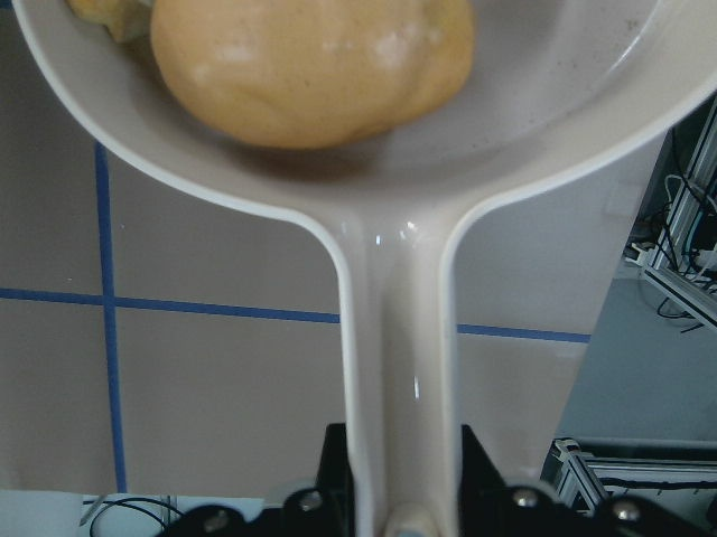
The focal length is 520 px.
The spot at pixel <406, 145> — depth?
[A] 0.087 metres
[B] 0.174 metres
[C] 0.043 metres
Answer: [B]
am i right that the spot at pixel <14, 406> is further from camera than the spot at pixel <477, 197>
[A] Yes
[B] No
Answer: [A]
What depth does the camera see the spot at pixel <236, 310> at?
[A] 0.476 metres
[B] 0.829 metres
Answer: [A]
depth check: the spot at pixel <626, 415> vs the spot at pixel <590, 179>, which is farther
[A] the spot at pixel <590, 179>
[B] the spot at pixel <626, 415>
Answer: [B]
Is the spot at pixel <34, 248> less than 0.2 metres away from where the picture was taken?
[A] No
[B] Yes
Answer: [A]
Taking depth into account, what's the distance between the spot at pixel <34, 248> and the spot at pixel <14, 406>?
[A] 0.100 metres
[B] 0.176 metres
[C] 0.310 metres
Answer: [B]
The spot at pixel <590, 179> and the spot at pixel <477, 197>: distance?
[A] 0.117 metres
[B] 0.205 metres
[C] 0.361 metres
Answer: [C]
